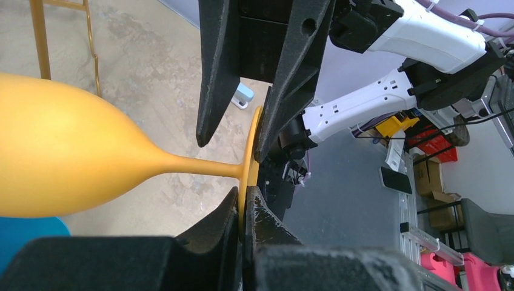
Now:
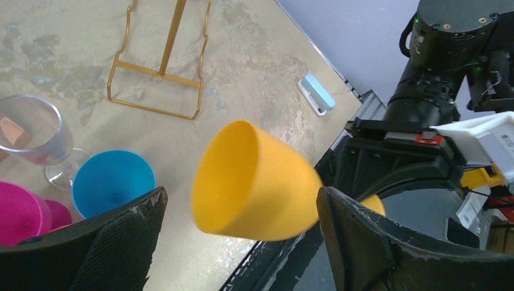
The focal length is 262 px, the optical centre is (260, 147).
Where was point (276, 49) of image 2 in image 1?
[180, 53]
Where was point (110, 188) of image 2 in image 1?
hidden
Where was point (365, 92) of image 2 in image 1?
hidden
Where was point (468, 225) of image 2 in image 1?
[397, 168]
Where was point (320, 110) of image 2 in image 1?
[242, 103]
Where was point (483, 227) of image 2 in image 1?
[408, 165]
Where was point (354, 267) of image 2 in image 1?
on the gripper
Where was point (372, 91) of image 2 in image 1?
hidden
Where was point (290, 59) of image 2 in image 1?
[197, 61]
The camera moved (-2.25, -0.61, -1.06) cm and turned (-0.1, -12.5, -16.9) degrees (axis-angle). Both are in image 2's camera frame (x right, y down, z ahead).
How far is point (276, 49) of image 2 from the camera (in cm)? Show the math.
Match in image 1: (180, 53)
Lens distortion: small
With the camera's turn undone = (180, 53) rotated by (0.1, 12.5, 16.9) degrees = (268, 45)
Disparity in x = 268 − 276 = -8 px, too small to triangulate
Depth by eye ≈ 66.7 cm
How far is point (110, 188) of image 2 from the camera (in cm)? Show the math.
Match in image 1: hidden, so can't triangulate
Depth by eye ≈ 35.9 cm
